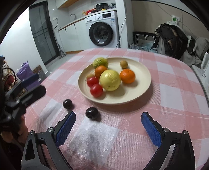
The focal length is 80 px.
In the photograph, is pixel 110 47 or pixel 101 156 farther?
pixel 110 47

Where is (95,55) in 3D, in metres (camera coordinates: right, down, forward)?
(-0.053, -0.163, 0.413)

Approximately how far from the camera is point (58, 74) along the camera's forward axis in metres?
0.326

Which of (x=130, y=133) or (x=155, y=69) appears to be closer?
(x=130, y=133)

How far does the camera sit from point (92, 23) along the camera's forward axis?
1.207 m

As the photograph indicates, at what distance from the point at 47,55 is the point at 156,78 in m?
2.739

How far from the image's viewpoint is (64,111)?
17.6cm

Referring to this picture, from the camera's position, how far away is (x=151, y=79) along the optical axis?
21.0cm

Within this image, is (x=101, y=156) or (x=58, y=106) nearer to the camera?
(x=101, y=156)

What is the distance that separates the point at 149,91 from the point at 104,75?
0.118 m

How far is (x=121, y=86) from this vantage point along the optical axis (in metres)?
0.202

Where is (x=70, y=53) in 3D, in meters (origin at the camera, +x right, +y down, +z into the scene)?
(-1.107, -1.023, 2.299)

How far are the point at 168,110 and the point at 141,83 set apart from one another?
0.325ft

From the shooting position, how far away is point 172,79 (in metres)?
0.195

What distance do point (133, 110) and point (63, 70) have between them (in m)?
0.344

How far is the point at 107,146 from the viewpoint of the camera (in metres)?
0.108

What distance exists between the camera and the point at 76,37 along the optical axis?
5.751 ft
